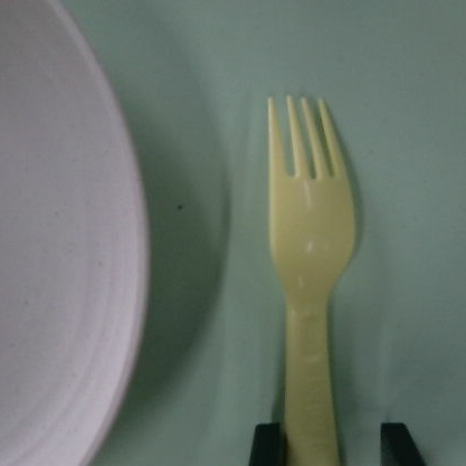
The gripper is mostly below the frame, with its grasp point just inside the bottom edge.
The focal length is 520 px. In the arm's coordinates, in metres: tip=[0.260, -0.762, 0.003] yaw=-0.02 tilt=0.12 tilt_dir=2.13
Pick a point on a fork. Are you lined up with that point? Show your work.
Fork: pixel (310, 203)
Spot straight below the gripper: (330, 456)
Gap right in the image ≈ -0.004 m
Gap up in the image ≈ 0.077 m
Image right, in the arm's axes = (cos(yaw), sin(yaw)) = (cos(-0.02), sin(-0.02)) = (1.000, -0.020)
Image up, in the arm's axes = (-sin(yaw), cos(yaw)) = (0.020, 1.000)
Move = gap right * image right + gap up * image up = -0.004 * (1.000, -0.020) + 0.077 * (0.020, 1.000) = (-0.002, 0.077) m
Target = tip + move = (0.260, -0.762) + (-0.002, 0.077) = (0.258, -0.685) m
Distance to move = sqrt((-0.002)^2 + 0.077^2) = 0.077 m
Lined up (within 0.02 m)? 0.077 >= 0.02, so no
